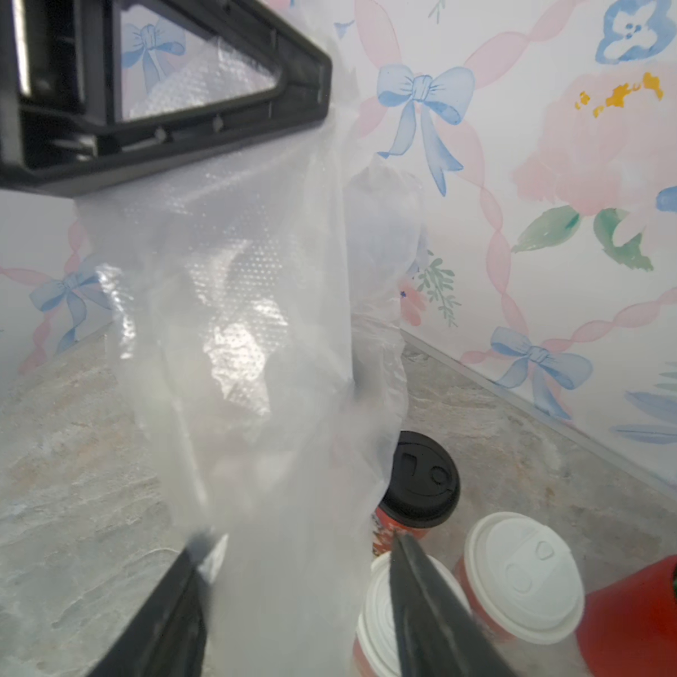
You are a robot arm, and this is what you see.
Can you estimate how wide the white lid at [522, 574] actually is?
87 mm
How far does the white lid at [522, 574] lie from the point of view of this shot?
308 mm
